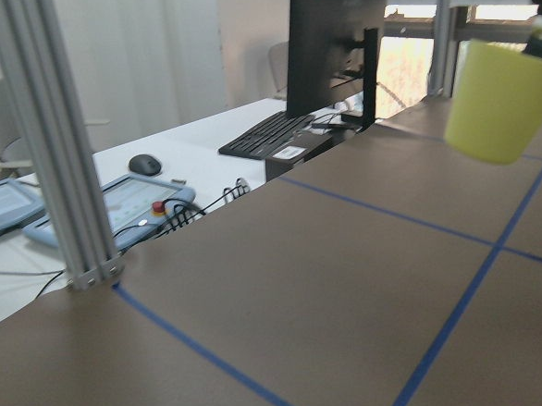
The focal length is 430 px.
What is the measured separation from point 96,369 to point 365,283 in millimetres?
325

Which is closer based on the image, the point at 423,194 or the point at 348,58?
the point at 423,194

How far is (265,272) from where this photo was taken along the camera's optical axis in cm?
57.2

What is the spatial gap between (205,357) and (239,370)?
0.129 ft

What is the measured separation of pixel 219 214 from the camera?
71.6cm

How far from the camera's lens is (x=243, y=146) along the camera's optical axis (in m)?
1.25

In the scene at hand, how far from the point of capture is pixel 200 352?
1.483ft

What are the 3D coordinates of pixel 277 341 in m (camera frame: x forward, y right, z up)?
(0.464, 0.007, -0.149)

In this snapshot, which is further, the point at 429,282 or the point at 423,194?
the point at 423,194

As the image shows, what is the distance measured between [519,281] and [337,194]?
31.9cm

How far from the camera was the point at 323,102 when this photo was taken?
1.18 meters

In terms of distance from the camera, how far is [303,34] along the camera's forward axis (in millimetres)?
1016

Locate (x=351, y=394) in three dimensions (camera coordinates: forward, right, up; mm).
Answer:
(404, 75, -179)

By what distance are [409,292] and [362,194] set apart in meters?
0.27

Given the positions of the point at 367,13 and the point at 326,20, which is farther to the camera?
the point at 367,13

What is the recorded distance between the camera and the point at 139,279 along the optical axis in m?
0.56

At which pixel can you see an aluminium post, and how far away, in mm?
(54,158), 467 mm

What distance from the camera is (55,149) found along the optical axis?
465 millimetres
